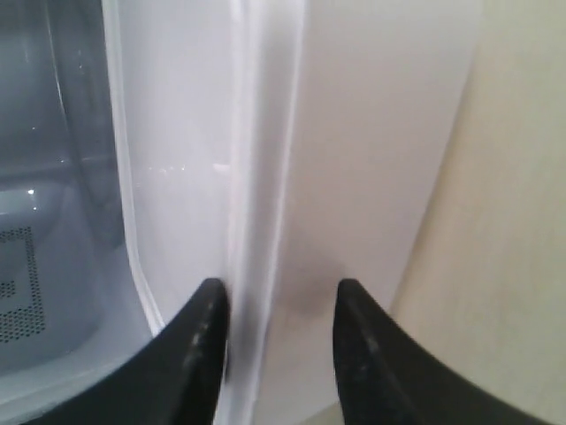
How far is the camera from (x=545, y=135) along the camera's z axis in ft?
0.345

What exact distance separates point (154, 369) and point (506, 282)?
0.098 m

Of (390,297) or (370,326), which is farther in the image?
(390,297)

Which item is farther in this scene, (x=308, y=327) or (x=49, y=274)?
(x=49, y=274)

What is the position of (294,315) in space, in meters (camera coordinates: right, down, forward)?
(0.003, 0.026, 0.094)

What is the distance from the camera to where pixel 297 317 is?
0.094 m

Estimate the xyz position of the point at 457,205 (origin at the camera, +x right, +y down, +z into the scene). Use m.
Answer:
(0.053, 0.003, 0.131)

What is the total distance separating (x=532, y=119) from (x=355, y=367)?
0.075 metres

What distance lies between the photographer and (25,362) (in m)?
0.301

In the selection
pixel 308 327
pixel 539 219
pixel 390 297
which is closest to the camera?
pixel 308 327

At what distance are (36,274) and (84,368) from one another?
13.5 cm

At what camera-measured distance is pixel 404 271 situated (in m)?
0.154

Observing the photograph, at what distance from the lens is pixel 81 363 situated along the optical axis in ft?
0.974

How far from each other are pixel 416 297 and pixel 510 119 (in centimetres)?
6.9

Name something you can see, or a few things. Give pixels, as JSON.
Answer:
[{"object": "flat lid", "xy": [178, 133]}]

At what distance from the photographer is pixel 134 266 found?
0.240 metres

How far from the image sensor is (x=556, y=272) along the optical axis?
0.109 meters

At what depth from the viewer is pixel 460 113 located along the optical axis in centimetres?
12.5
